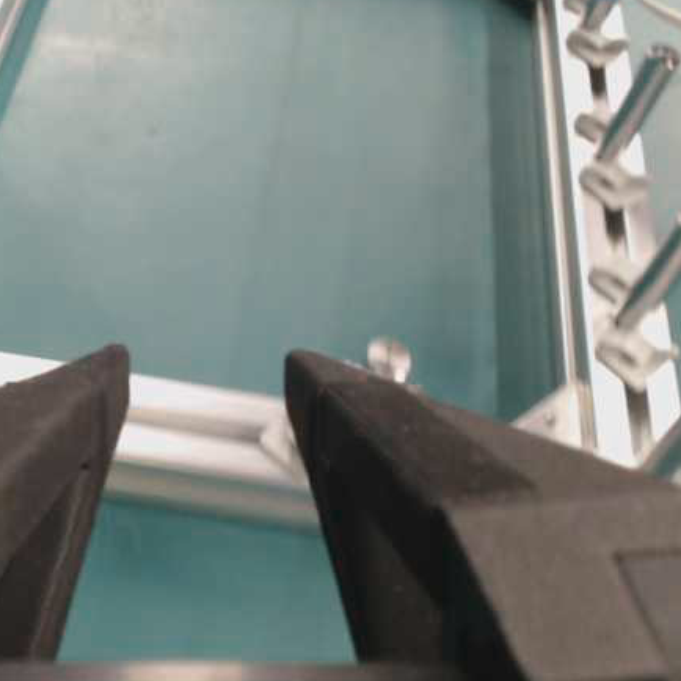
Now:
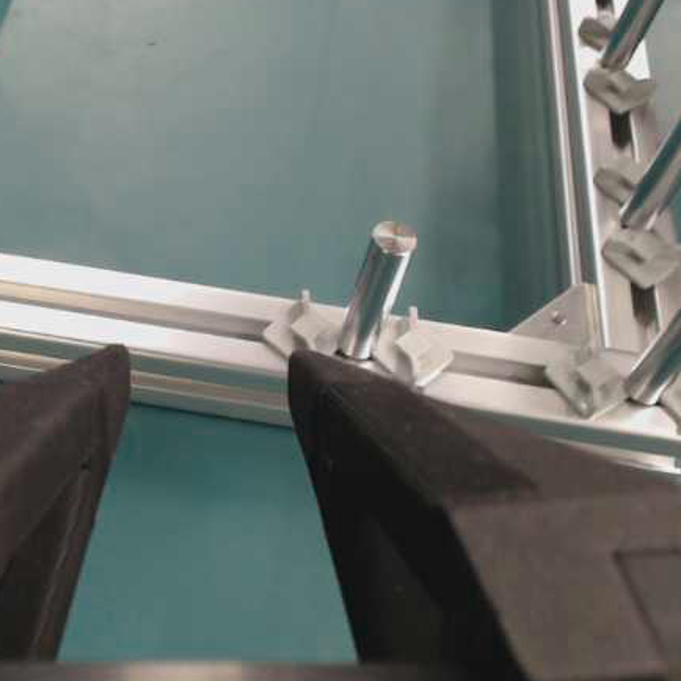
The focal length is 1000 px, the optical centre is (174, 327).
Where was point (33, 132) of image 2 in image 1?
[34, 225]
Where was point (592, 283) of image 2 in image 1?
[585, 382]
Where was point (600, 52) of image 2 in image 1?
[595, 145]
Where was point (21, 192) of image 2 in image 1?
[21, 286]
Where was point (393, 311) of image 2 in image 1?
hidden
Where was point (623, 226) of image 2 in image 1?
[617, 326]
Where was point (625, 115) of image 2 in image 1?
[619, 212]
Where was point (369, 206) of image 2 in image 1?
[366, 299]
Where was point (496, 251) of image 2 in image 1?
[492, 346]
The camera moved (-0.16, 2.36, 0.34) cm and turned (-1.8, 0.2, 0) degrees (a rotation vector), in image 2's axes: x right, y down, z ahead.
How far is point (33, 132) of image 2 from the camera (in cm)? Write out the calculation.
Match in image 1: (34, 225)
Lens distortion: small
Corrected for the turn = (34, 225) rotated by (1.8, -0.2, 0) degrees = (30, 193)
Disparity in y = 193 - 132 = 61 px
Pixels from centre = 193 - 327 = -134 px
Depth = (focal length · move down - pixels from centre · move ahead) / disparity = (1000 · 2.36 - (-134) · 0.34) / 61 = (2360 - (-45.56)) / 61 = 2405.56 / 61 = 39.4 cm
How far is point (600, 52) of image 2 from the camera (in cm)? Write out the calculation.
Match in image 1: (595, 145)
Lens distortion: small
Corrected for the turn = (595, 145) rotated by (1.8, -0.2, 0) degrees = (594, 113)
Disparity in y = 113 - 52 = 61 px
Pixels from centre = 113 - 327 = -214 px
Depth = (focal length · move down - pixels from centre · move ahead) / disparity = (1000 · 2.36 - (-214) · 0.34) / 61 = (2360 - (-72.76)) / 61 = 2432.76 / 61 = 39.9 cm
